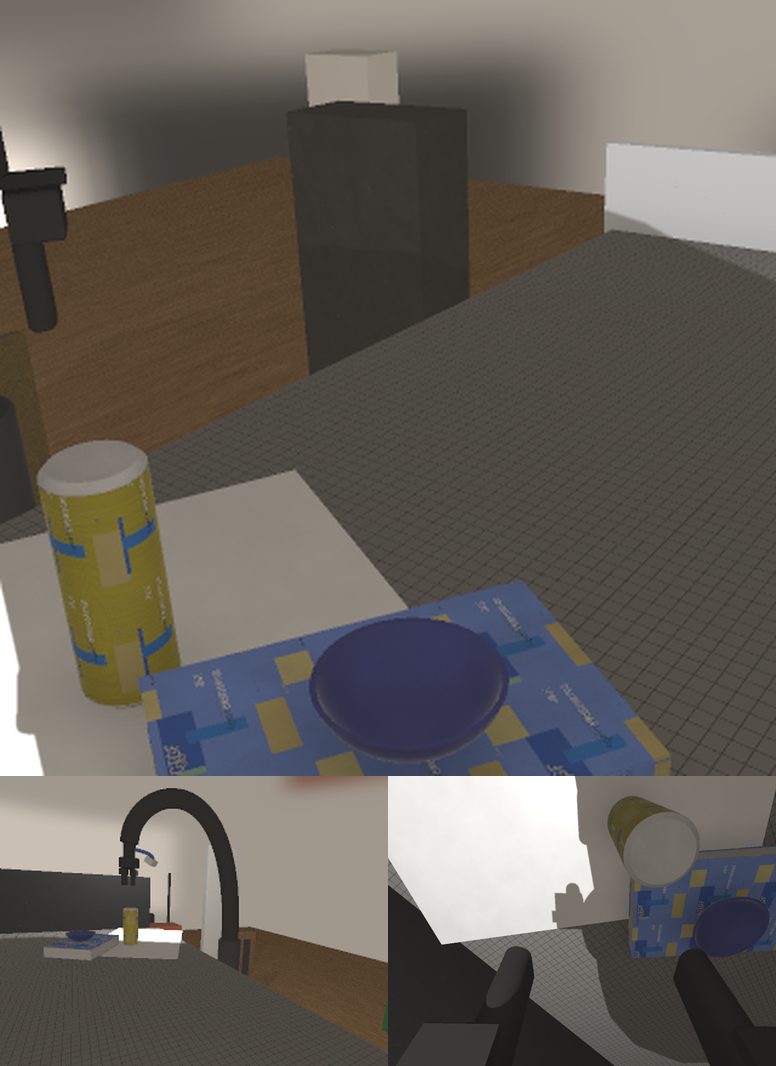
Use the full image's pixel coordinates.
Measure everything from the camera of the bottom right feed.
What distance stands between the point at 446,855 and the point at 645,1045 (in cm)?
53.3

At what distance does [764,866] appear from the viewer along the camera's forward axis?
0.271m

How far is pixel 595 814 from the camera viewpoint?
0.271 metres

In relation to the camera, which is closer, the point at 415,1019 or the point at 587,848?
the point at 587,848

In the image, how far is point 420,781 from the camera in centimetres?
25.4

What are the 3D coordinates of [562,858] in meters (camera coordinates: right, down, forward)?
(-0.025, -0.080, 0.299)

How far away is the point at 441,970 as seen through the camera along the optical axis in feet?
1.788

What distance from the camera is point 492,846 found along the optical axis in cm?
29.1

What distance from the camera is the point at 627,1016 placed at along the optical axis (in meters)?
0.472

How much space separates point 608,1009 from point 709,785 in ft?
1.286

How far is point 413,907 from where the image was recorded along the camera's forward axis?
22.37 inches

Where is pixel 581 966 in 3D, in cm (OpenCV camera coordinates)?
(-0.2, 7.8, 40.0)

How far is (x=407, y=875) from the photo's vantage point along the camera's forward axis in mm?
311

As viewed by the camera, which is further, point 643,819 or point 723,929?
point 723,929

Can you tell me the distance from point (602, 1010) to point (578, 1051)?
1.505 feet

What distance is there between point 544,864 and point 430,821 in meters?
0.139

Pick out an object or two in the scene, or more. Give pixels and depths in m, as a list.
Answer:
- book [696, 891]: 0.288 m
- can [653, 841]: 0.157 m
- bowl [730, 925]: 0.310 m

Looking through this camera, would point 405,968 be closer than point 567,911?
No
